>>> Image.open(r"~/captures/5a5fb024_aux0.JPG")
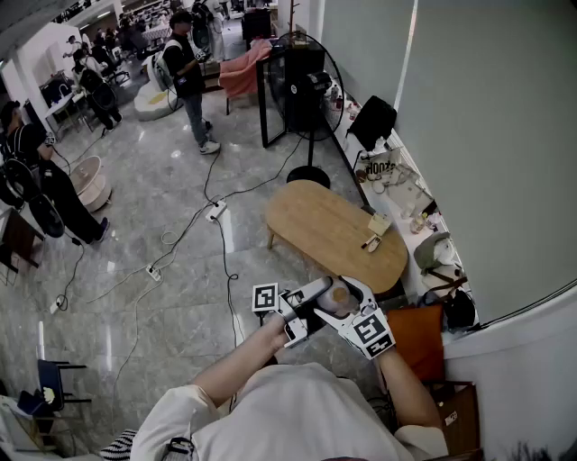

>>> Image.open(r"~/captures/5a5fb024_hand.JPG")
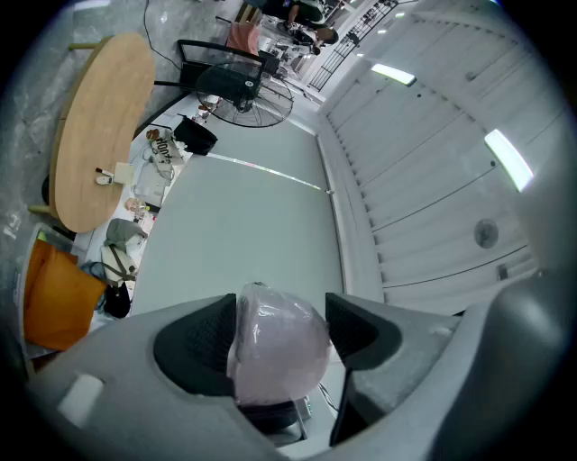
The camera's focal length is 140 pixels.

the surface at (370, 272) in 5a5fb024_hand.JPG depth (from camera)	147 cm
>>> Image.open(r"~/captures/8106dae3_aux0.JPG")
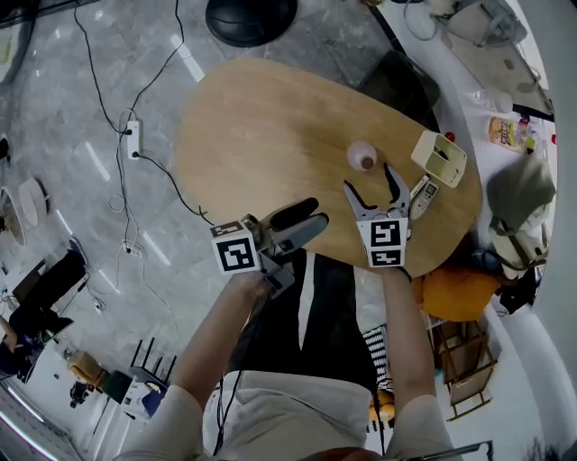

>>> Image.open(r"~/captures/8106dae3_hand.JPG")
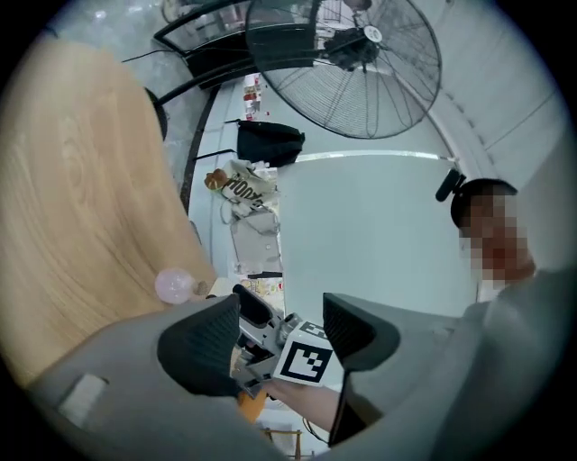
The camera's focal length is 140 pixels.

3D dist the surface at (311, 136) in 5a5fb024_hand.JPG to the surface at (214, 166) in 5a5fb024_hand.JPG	243 cm
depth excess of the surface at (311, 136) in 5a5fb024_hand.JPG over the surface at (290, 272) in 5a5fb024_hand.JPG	149 cm
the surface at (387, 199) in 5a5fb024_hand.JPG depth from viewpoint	159 cm
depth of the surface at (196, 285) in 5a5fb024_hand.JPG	85 cm
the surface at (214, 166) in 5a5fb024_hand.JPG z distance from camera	134 cm
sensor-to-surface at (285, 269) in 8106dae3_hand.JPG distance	87 cm
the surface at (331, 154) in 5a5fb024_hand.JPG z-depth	239 cm
